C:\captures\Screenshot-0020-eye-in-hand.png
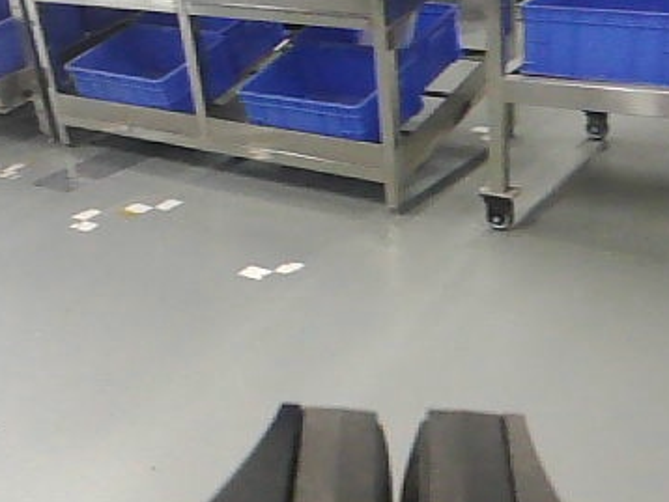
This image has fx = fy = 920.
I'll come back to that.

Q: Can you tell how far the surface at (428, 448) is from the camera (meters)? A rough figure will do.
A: 0.1 m
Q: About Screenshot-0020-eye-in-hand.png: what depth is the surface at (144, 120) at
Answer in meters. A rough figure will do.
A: 2.7 m
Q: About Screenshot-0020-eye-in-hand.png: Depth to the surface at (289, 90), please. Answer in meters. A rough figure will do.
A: 2.6 m
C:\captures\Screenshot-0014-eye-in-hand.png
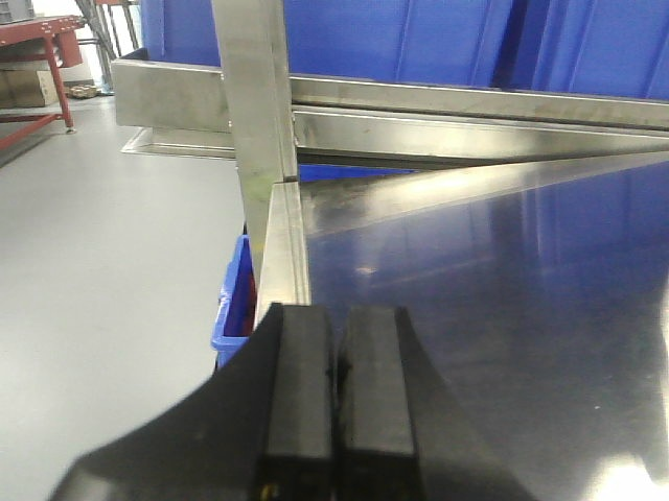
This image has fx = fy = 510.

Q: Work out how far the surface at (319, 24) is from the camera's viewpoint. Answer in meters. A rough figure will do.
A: 0.6 m
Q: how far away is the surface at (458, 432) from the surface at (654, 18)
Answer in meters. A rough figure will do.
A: 0.7 m
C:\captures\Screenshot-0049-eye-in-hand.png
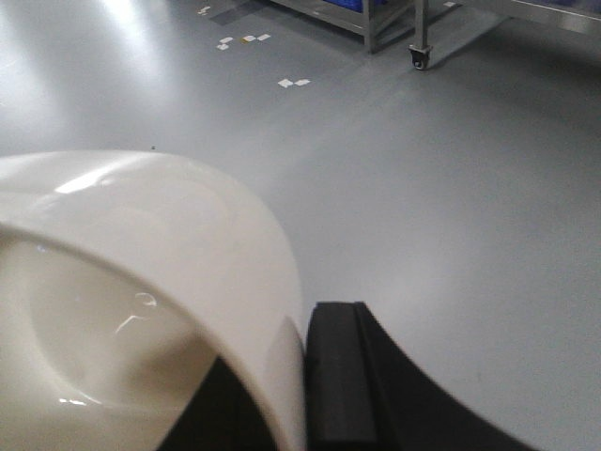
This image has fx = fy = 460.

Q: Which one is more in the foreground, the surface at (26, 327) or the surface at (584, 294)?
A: The surface at (26, 327)
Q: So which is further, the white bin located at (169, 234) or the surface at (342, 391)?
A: The white bin located at (169, 234)
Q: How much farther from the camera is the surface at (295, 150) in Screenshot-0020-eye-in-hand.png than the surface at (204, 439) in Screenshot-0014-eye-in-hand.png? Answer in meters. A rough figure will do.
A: 2.4 m
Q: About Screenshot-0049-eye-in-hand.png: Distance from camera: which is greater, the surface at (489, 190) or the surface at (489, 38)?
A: The surface at (489, 38)
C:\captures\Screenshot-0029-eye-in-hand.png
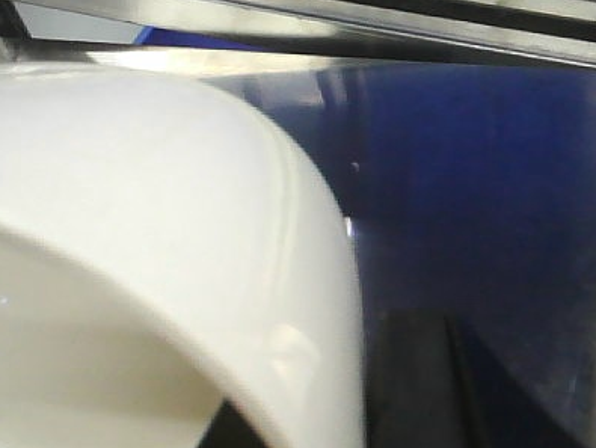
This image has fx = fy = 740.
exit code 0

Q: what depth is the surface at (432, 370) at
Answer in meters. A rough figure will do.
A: 0.1 m
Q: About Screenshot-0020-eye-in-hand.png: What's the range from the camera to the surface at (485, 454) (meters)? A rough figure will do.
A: 0.1 m
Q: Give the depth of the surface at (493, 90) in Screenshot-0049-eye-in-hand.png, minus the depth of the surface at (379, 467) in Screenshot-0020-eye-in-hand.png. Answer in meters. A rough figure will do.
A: 1.7 m
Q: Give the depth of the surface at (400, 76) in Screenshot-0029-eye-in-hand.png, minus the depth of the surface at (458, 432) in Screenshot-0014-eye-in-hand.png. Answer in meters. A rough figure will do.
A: 0.5 m
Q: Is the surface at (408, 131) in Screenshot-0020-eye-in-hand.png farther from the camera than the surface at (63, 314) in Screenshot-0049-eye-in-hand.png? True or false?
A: True
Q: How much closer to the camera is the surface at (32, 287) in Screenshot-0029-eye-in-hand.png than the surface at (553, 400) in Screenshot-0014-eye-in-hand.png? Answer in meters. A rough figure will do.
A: 0.1 m
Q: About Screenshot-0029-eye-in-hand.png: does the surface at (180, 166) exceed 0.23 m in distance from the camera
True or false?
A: False
